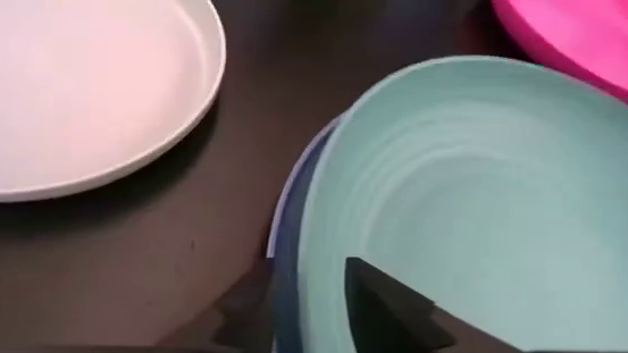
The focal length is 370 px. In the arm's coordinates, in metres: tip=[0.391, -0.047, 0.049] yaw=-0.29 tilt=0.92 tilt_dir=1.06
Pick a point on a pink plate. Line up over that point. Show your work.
Pink plate: at (575, 33)
Where the gripper would land: (264, 318)
Gap right in the image ~ 0.293 m
Gap up in the image ~ 0.278 m
Image right, in the arm's axes = (cos(yaw), sin(yaw)) = (cos(-0.29), sin(-0.29)) = (0.958, -0.286)
Image up, in the arm's axes = (-sin(yaw), cos(yaw)) = (0.286, 0.958)
Move = gap right * image right + gap up * image up = 0.293 * (0.958, -0.286) + 0.278 * (0.286, 0.958) = (0.360, 0.183) m
New position = tip + move = (0.391, -0.047) + (0.360, 0.183) = (0.751, 0.136) m
Distance to move = sqrt(0.360**2 + 0.183**2) = 0.404 m
Lined up to begin with (within 0.02 m)? 0.404 >= 0.02, so no
